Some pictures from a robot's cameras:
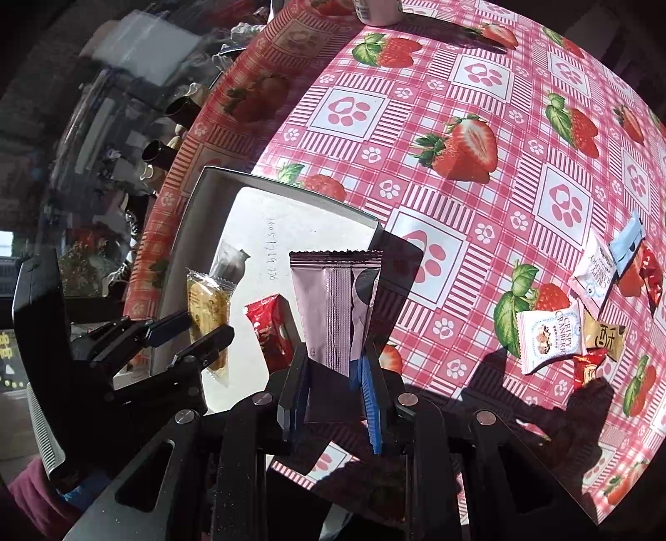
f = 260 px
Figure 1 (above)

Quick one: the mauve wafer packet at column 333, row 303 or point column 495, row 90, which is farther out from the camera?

Point column 495, row 90

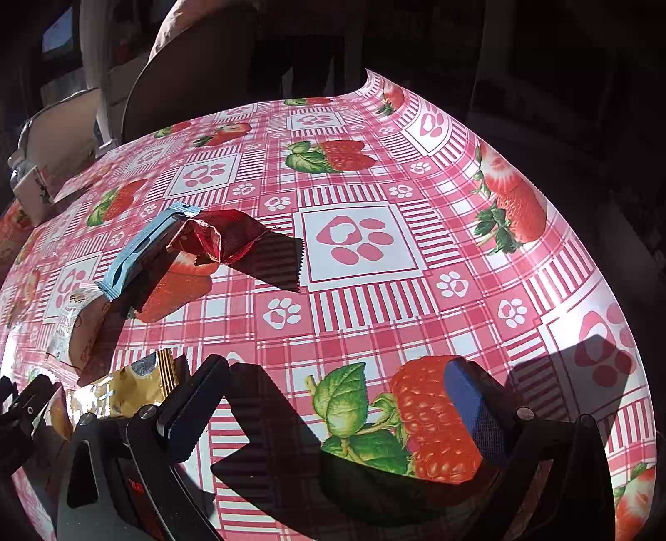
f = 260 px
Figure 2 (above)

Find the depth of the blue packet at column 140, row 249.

Approx. 13.6 cm

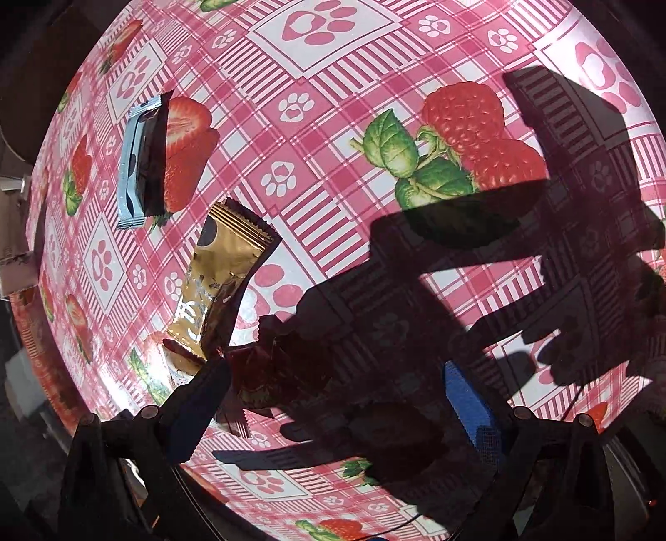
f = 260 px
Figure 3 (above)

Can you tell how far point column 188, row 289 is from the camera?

Approx. 11.8 cm

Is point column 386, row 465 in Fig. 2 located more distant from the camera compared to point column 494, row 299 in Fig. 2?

No

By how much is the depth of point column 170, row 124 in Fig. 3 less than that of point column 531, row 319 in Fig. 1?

6.2 cm

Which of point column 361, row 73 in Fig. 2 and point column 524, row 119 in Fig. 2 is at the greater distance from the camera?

Point column 524, row 119 in Fig. 2

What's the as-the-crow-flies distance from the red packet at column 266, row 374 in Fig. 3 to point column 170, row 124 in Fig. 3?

Approx. 16.7 cm

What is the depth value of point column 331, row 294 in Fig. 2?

Approx. 13.7 cm

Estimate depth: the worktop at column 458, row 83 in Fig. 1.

Approx. 19.9 cm

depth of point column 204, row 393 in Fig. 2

Approx. 7.9 cm

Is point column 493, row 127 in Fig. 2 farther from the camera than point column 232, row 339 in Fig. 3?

Yes

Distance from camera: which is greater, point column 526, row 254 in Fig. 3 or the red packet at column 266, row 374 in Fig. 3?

The red packet at column 266, row 374 in Fig. 3

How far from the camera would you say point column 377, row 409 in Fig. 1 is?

Approx. 7.5 cm

